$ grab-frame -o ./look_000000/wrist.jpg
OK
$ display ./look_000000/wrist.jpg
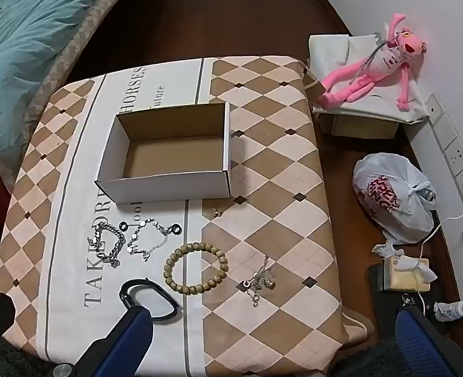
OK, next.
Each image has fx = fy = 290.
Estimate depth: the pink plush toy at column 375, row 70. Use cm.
82.7 centimeters
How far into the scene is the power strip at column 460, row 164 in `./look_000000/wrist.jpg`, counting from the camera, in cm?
61.8 centimeters
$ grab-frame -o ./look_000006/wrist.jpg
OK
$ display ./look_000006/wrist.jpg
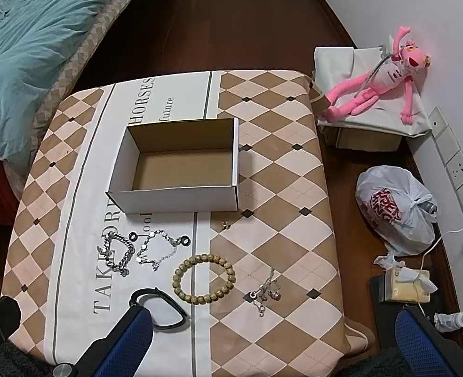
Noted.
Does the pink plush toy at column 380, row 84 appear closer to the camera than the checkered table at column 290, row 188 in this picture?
no
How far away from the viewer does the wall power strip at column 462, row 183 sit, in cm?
62.1 centimeters
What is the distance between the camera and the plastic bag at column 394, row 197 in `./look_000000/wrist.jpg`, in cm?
67.6 centimeters
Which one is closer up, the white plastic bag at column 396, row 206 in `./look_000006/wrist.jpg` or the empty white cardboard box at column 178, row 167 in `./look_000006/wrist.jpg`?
the empty white cardboard box
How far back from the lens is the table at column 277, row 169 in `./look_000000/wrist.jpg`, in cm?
43.0 centimeters
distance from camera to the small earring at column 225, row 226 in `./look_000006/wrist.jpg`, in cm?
41.2 centimeters
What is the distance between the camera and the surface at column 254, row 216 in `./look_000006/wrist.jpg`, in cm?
41.8 centimeters
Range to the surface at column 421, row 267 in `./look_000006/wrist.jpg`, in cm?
74.5 centimeters
